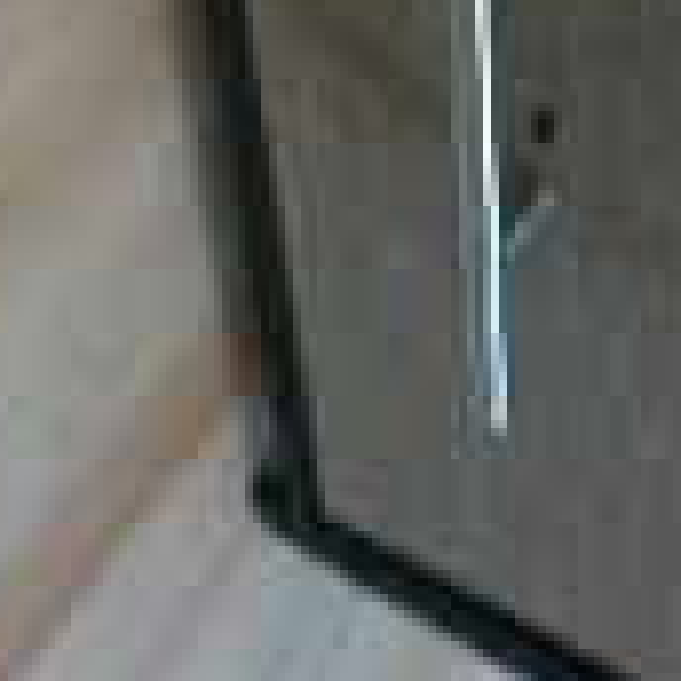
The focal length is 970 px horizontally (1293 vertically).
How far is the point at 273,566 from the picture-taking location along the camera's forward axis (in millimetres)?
413

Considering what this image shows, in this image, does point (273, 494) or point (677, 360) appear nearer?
point (677, 360)

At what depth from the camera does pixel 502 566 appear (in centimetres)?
31.3

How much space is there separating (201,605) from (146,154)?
137 mm

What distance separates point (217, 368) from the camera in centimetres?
36.7

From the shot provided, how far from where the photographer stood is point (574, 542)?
11.40 inches

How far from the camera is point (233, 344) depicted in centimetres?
37.2

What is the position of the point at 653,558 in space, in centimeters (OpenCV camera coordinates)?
(8.9, 4.6, 27.3)

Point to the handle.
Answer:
[486, 170]

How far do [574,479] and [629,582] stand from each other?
0.093 feet

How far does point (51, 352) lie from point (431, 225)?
4.81 inches

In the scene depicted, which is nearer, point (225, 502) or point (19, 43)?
point (19, 43)

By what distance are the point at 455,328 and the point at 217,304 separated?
108mm

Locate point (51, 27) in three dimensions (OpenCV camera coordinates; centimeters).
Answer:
(-8.3, -6.7, 29.0)

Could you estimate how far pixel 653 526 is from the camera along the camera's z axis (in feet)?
0.882

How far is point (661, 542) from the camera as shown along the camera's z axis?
10.61 inches

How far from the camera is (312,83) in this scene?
0.288 metres
